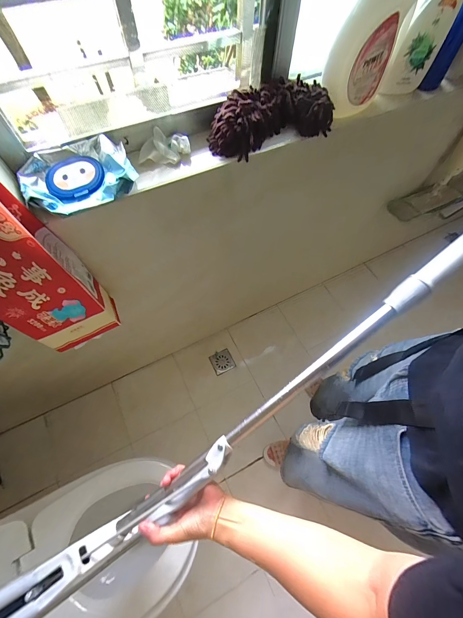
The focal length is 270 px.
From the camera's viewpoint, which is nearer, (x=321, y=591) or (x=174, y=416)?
(x=321, y=591)

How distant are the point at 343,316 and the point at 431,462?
1.276 metres

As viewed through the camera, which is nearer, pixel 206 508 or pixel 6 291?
pixel 206 508

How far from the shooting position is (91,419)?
1.260 m

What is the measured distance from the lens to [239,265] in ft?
4.277

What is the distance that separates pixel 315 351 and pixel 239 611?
1.088 meters

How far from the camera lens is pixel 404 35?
52.0 cm

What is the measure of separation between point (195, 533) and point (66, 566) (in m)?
0.175

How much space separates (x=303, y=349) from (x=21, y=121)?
1371 mm

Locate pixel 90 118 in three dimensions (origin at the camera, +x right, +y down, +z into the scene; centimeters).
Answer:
(-25.8, -34.7, 48.4)

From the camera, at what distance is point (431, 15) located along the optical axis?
513 millimetres

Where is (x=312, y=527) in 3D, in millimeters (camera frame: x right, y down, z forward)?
(100, 270, 329)

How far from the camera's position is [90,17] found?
0.537 m

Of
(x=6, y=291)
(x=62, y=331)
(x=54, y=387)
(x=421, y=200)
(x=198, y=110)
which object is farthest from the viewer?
(x=54, y=387)

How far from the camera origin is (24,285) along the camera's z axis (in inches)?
18.72

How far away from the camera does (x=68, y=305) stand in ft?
1.788

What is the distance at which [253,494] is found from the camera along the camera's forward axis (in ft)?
3.541

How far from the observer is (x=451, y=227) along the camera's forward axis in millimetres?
1714

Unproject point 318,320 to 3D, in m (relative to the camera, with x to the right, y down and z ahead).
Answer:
(0.496, 0.065, 1.522)

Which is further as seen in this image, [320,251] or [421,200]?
[320,251]

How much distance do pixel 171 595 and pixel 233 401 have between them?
678 mm

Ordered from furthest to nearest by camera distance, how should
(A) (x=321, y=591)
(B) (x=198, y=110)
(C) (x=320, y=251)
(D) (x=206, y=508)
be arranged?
(C) (x=320, y=251)
(B) (x=198, y=110)
(D) (x=206, y=508)
(A) (x=321, y=591)

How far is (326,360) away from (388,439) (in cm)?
14.7
